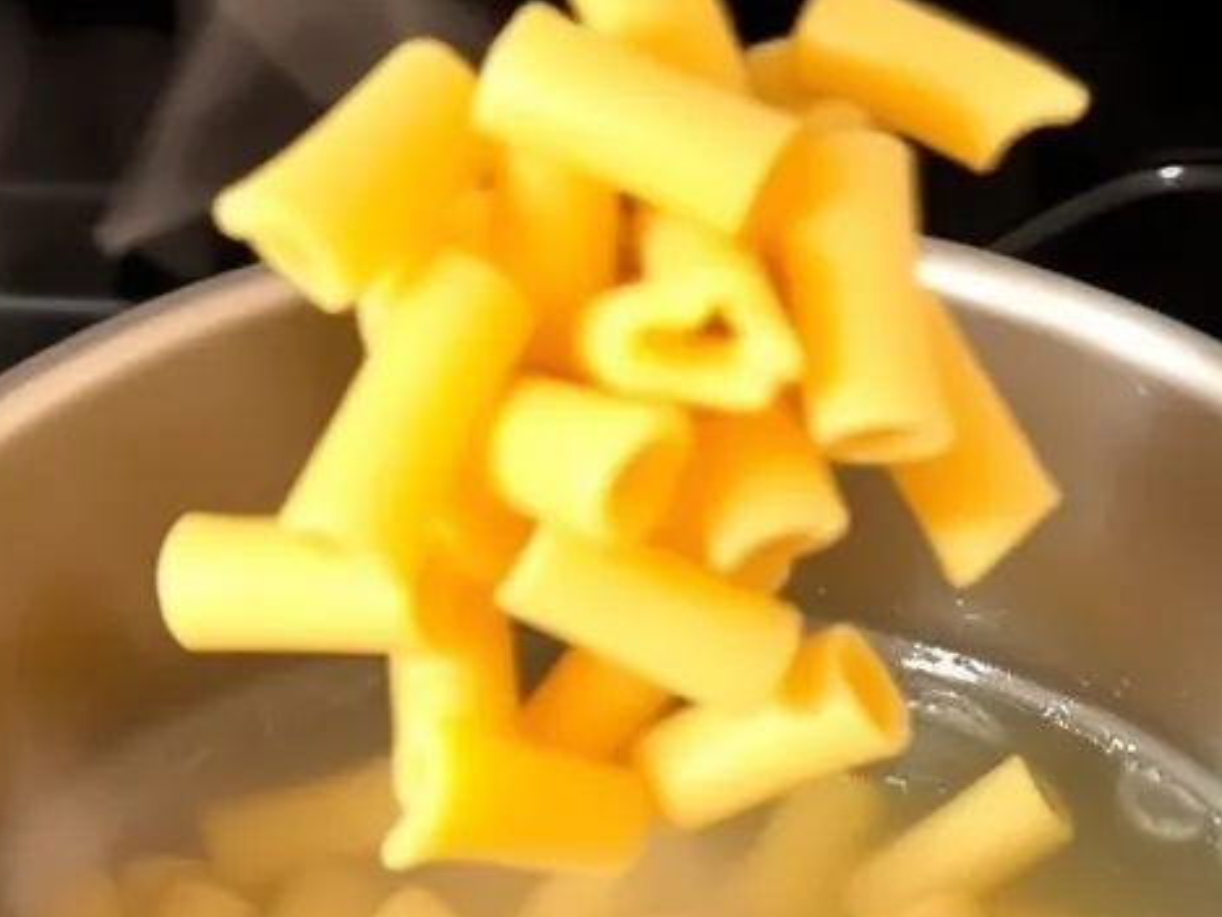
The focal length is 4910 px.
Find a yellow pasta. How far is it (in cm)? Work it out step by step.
Location: (862, 304)
Opposite edges: (839, 131), (881, 463)
Apparent span = sqrt((881 - 839)^2 + (463 - 131)^2) = 335 px
True span ≈ 3.8 cm
Depth = focal length * true span / apparent span = 4910 * 3.8 / 335 = 55.7 cm
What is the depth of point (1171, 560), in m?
0.67
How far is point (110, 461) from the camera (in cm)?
64.3
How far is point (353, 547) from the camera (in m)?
0.58
